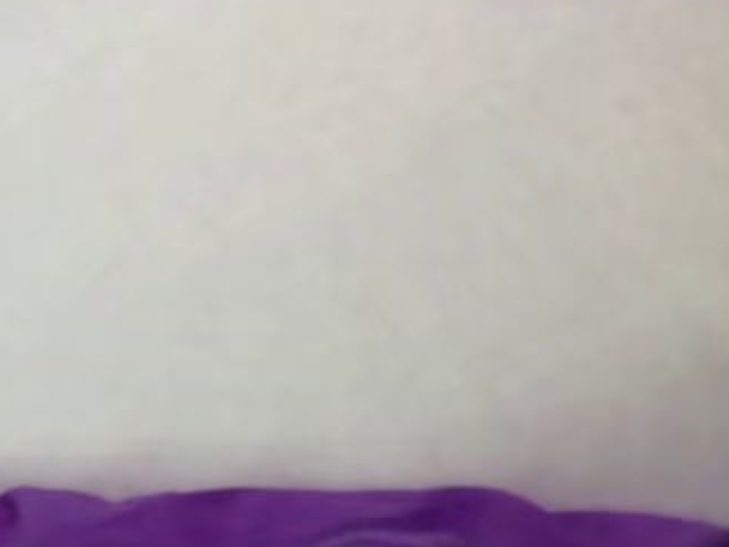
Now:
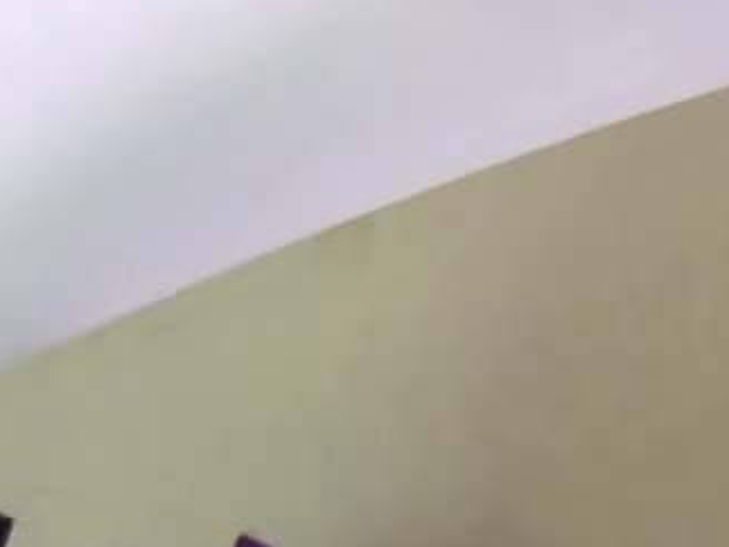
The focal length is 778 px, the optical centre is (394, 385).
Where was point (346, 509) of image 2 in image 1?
[21, 296]
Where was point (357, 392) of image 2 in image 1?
[58, 141]
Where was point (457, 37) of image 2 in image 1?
out of view
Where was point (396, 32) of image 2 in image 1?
out of view
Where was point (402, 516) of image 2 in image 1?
[81, 310]
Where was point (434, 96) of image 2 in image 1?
out of view
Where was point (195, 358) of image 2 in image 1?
out of view
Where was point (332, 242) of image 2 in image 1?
out of view
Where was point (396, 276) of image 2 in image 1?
out of view
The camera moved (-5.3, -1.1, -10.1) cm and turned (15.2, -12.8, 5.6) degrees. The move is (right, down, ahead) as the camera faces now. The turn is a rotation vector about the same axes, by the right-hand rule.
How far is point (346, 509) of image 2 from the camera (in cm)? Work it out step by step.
Match in image 1: (21, 296)
Lens distortion: too large to triangulate
Depth ≈ 39.3 cm
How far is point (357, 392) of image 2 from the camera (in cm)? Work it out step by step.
Match in image 1: (58, 141)
Lens distortion: too large to triangulate
Depth ≈ 42.1 cm
